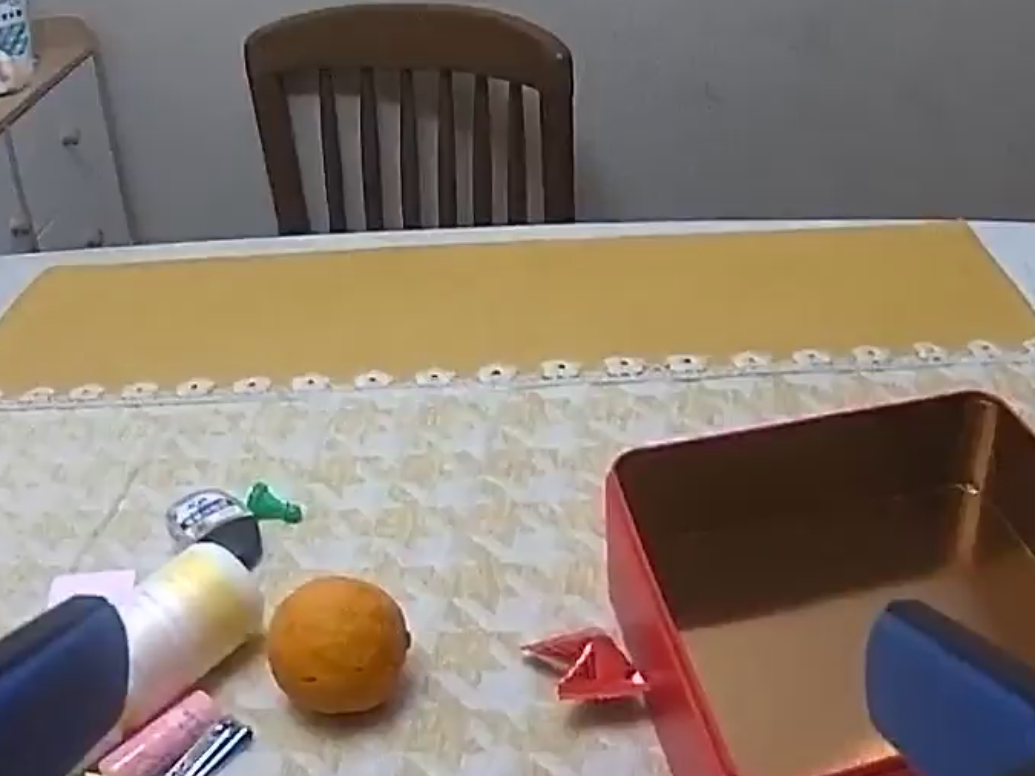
Prompt: If this image were projected onto a see-through screen, is the orange ball on the left or right for viewers on the projector's side?
1) left 2) right
Response: 1) left

Prompt: Scanning this image right to left, as in Arabic, would you reach the orange ball after or before the centre?
1) before 2) after
Response: 2) after

